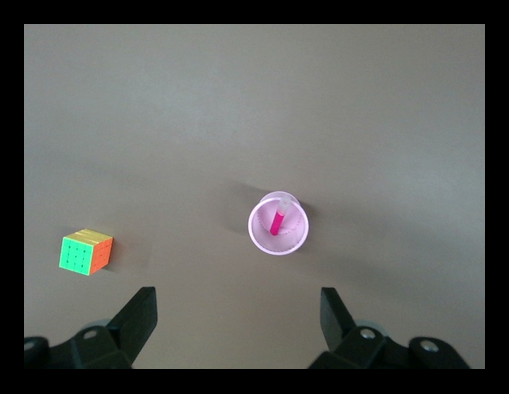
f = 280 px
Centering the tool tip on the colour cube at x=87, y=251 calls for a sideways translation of 0.293 m to the left.
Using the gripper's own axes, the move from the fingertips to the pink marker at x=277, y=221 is 0.043 m to the right, 0.002 m up and 0.289 m forward.
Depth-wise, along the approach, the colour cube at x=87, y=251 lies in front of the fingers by 0.328 m.
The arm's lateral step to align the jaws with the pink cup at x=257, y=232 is 0.011 m to the right.
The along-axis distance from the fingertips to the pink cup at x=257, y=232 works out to 0.294 m.
